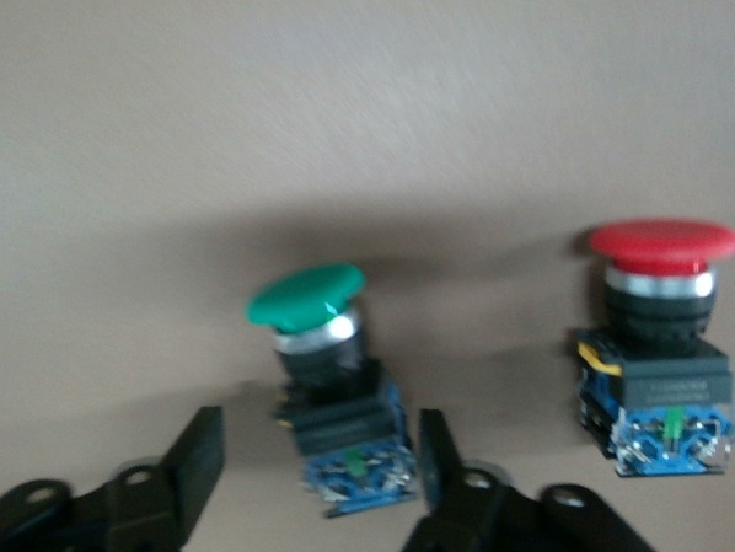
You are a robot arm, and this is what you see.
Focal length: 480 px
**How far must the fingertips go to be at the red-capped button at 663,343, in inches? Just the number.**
4.4

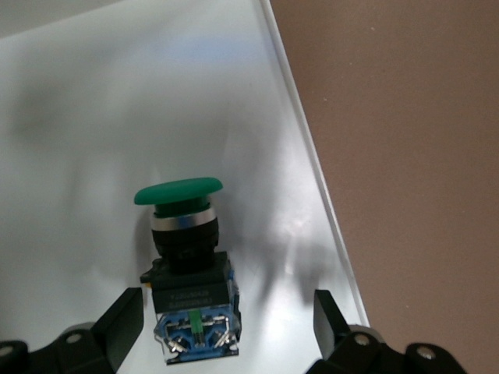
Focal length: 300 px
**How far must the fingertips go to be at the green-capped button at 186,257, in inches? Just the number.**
1.9

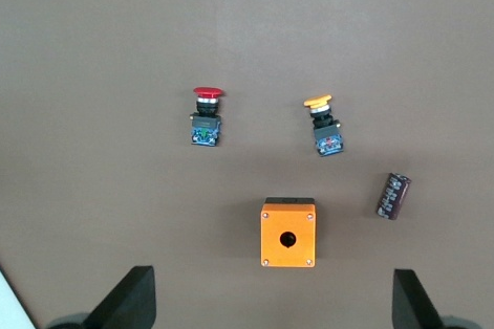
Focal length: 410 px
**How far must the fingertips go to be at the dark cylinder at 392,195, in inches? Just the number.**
16.6

